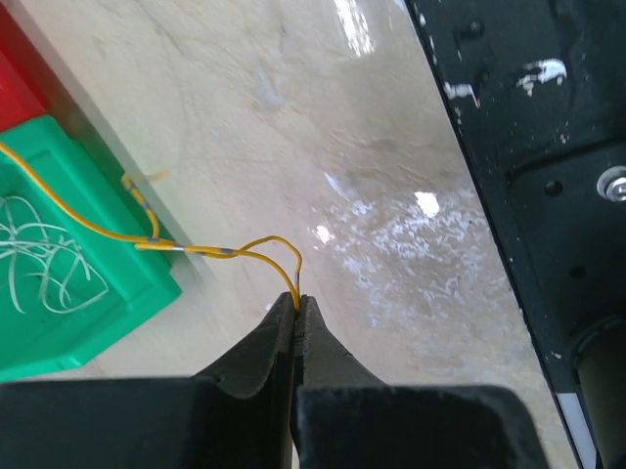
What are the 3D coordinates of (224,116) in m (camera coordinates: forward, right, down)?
(0.190, -0.047, -0.060)

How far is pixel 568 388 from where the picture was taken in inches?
7.81

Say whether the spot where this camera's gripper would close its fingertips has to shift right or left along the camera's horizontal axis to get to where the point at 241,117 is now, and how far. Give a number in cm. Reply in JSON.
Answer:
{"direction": "left", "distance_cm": 3.0}

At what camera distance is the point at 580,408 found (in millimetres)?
205

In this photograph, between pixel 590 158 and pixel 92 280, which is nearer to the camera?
pixel 590 158

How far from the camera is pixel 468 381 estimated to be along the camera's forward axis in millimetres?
224

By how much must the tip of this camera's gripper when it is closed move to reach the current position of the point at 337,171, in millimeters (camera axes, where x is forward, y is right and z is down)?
(36, 17, -56)

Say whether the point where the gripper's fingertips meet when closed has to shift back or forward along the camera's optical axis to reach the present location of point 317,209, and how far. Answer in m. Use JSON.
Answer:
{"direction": "forward", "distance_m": 0.051}

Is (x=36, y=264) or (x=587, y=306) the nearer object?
(x=587, y=306)

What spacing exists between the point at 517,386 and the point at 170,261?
22.8 centimetres

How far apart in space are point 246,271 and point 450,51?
16.3cm

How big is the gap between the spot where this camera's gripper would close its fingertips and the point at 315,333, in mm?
48

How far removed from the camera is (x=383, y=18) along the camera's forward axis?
5.73 inches

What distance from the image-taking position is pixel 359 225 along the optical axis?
196mm

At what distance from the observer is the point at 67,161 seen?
0.20 metres

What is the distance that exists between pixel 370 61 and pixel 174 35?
9.4 cm

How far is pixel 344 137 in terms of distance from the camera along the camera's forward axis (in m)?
0.17

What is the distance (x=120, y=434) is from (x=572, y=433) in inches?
10.35

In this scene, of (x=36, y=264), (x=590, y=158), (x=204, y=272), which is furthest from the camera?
(x=36, y=264)

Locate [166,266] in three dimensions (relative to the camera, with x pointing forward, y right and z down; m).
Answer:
(0.230, -0.092, 0.017)

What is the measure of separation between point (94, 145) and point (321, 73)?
5.84 inches

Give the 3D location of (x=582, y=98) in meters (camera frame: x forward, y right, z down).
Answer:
(0.134, 0.094, -0.050)

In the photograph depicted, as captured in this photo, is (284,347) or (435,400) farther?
(284,347)

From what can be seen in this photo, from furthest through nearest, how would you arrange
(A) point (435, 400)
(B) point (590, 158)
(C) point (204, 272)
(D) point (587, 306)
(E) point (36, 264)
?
(E) point (36, 264), (C) point (204, 272), (D) point (587, 306), (B) point (590, 158), (A) point (435, 400)

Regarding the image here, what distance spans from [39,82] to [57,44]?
0.02 m

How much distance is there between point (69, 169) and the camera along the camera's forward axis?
198 millimetres

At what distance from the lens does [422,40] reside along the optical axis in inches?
5.68
